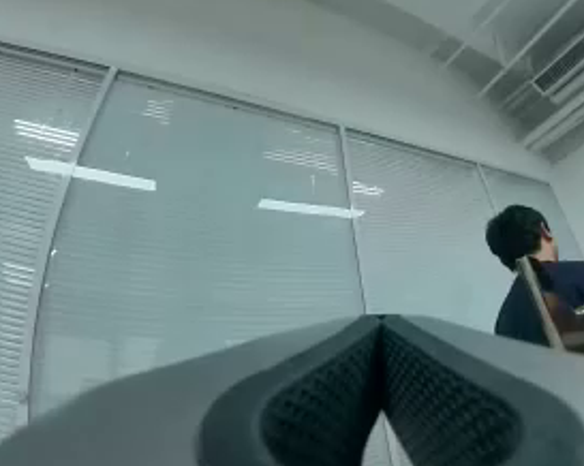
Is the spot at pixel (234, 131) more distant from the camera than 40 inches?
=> Yes.
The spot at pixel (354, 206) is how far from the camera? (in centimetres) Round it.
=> 159
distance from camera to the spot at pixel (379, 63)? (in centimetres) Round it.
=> 228
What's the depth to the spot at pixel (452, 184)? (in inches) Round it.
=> 78
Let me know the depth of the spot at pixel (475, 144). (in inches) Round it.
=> 93
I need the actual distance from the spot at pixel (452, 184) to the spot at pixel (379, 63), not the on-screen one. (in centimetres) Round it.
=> 117
